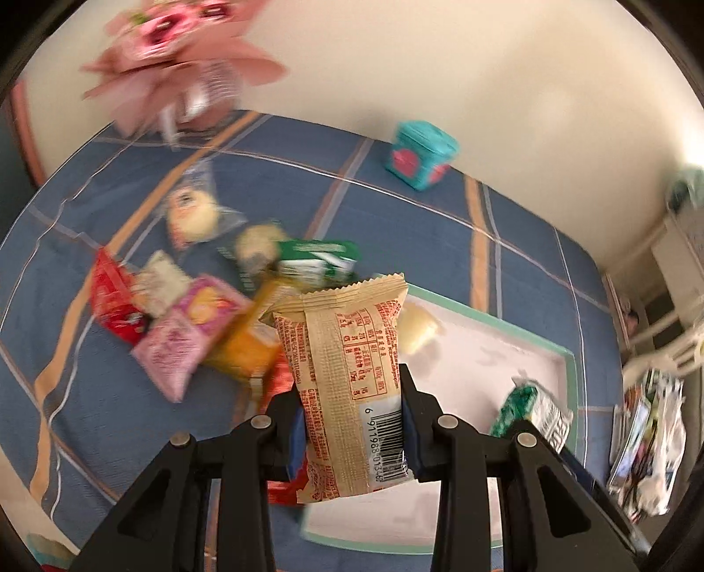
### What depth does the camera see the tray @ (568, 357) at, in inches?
10.5 in, roughly.

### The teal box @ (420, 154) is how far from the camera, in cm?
The camera is 32.7 cm from the teal box @ (420, 154).

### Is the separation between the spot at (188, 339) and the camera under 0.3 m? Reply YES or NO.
YES

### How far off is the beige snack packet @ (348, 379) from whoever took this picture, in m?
Around 0.093 m.

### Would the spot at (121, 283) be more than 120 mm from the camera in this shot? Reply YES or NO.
YES

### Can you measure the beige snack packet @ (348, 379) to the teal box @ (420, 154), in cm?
They're about 34.4 cm apart.

